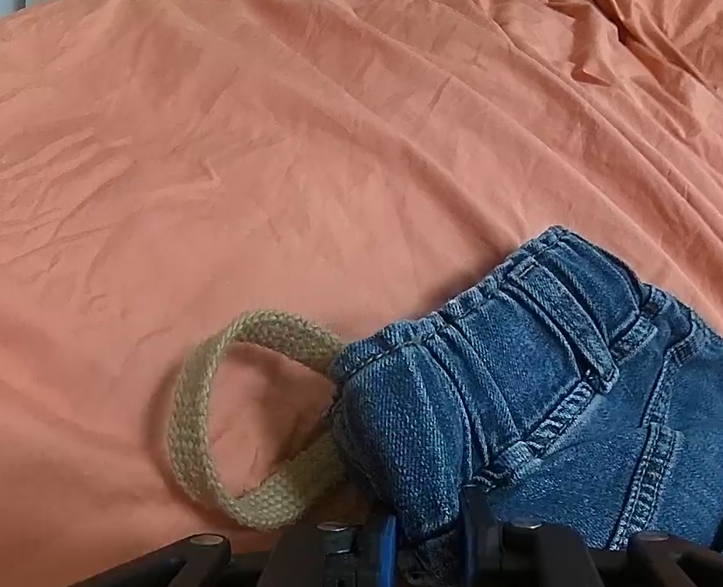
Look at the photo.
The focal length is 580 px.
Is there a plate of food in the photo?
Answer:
No, there is no plate of food in the photo.
Estimate how far the spot at pixel [138, 211] lies from the spot at pixel [239, 19] in the physical scene. Answer in centimeters.
Answer:
18.4
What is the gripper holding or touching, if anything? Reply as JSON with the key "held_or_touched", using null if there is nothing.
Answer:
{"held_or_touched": "blue denim item"}
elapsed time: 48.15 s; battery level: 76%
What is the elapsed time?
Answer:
48.15 s
Which lies at a shorter distance from the camera: the orange bed sheet near [197, 152] or the spot at pixel [239, 19]?
Answer:
orange bed sheet near [197, 152]
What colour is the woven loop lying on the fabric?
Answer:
The woven loop is beige.
distance the orange bed sheet near [197, 152] and the spot at pixel [176, 529]
Answer in centimeters.
Answer:
14.7
